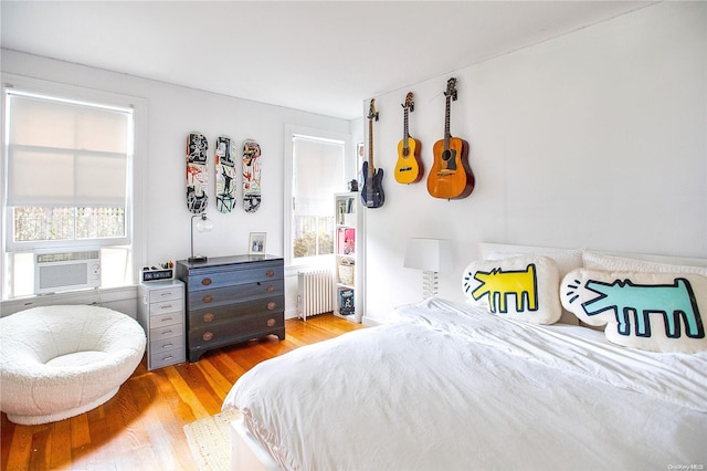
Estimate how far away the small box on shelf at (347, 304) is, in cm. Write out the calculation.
Edge pixels: (346, 289), (346, 315)
Physical span: about 33.3 cm
Span in pixels = 315 - 289 = 26 px
Focal length: about 350 px
Distance from the camera = focal length * physical span / span in pixels = 350 * 33.3 / 26 = 448.3 cm
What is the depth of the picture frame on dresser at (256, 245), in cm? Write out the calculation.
Edge pixels: (257, 231), (257, 255)
Physical span: about 25.4 cm
Span in pixels = 255 - 231 = 24 px
Distance from the camera = focal length * physical span / span in pixels = 350 * 25.4 / 24 = 370.4 cm
